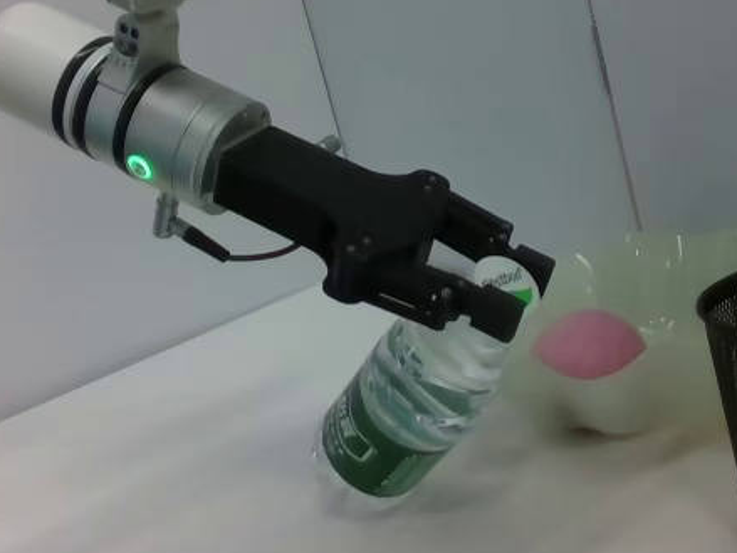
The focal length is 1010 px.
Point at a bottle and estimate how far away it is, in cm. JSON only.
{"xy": [423, 385], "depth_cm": 46.5}
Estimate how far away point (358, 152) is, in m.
1.01
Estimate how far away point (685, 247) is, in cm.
66.4
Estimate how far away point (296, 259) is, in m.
1.01
